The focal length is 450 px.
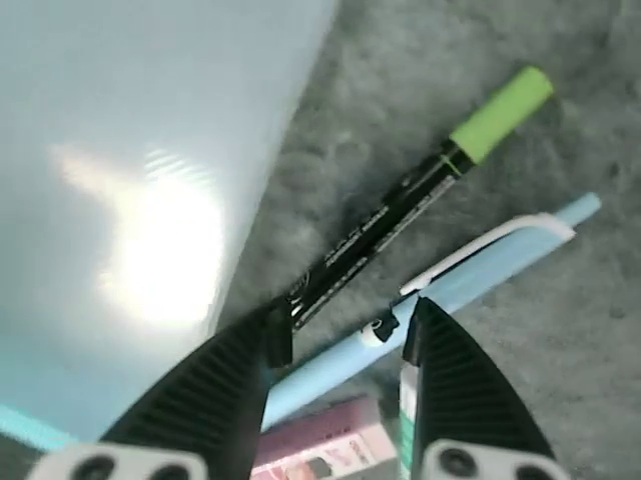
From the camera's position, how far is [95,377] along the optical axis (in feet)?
0.518

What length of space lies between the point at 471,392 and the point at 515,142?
73mm

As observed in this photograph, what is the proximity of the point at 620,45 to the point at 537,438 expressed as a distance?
0.103 meters

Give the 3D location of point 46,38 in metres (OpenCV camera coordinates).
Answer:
(-0.075, -0.054, 0.119)

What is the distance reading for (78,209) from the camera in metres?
0.136

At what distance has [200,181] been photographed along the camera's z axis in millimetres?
133

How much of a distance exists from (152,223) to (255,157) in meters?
0.038

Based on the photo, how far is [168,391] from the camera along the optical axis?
9.0 cm

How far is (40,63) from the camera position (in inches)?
4.77

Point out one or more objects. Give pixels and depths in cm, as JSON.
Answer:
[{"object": "light blue pen", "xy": [472, 265], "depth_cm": 13.7}, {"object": "green cap", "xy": [503, 115], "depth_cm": 11.7}, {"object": "pouch", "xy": [130, 179], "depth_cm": 13.3}, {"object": "pink eraser", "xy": [321, 444], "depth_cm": 16.0}]

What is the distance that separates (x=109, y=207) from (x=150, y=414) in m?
0.074

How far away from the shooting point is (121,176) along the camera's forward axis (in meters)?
0.132

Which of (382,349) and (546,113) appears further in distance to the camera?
(382,349)

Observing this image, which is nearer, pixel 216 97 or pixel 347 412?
pixel 216 97

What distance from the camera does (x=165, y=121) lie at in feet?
0.416

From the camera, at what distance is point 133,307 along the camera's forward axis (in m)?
0.148

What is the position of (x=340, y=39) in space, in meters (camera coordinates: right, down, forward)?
(0.003, -0.053, 0.119)
